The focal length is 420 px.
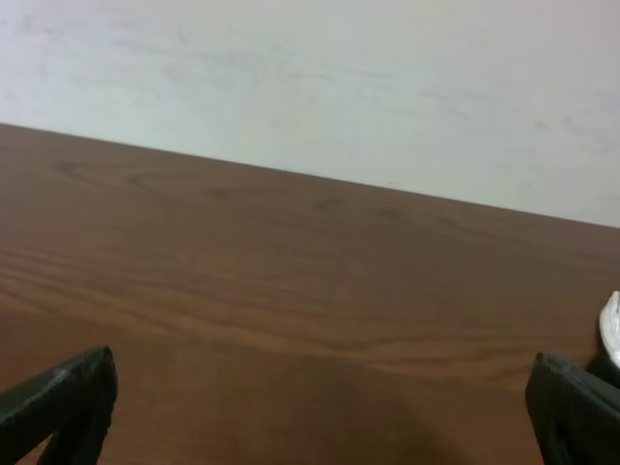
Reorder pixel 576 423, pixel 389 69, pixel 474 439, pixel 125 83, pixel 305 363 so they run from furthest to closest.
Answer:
pixel 125 83
pixel 389 69
pixel 305 363
pixel 474 439
pixel 576 423

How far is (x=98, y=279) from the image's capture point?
1.194 feet

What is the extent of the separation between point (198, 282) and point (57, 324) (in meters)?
0.111

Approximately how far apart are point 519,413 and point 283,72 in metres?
0.459

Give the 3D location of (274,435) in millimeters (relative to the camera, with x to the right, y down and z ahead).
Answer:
(-22, 128, 263)

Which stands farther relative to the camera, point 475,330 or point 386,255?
point 386,255

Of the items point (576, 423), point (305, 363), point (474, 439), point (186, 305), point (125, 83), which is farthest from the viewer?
point (125, 83)

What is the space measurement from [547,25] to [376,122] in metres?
0.231

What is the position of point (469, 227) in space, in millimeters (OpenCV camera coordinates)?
(210, -6, 544)

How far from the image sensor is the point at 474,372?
0.330 meters

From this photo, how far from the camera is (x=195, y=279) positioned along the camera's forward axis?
38.2 centimetres

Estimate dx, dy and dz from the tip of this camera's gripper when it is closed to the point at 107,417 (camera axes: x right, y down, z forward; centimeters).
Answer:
(-4.8, 0.7, 0.0)

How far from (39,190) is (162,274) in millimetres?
211

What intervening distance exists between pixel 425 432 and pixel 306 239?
240 millimetres

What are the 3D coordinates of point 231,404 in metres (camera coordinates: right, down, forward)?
(-0.051, 0.114, 0.278)

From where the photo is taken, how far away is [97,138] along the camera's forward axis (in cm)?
61.8

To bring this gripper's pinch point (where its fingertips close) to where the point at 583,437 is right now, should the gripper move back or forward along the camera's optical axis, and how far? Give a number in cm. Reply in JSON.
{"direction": "back", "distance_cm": 1.9}

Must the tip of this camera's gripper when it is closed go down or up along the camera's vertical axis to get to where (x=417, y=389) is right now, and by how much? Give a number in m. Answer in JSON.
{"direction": "down", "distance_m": 0.082}

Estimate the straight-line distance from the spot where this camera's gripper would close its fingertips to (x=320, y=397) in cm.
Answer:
21.3

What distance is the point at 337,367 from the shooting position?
31.7cm

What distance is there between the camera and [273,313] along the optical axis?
14.12 inches

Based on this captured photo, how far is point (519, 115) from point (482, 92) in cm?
6.2

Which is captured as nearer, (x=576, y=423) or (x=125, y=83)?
(x=576, y=423)

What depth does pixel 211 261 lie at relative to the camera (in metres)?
0.408

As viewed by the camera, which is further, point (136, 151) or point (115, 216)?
point (136, 151)

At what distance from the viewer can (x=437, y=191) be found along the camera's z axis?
61.0cm

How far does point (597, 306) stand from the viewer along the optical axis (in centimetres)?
43.3
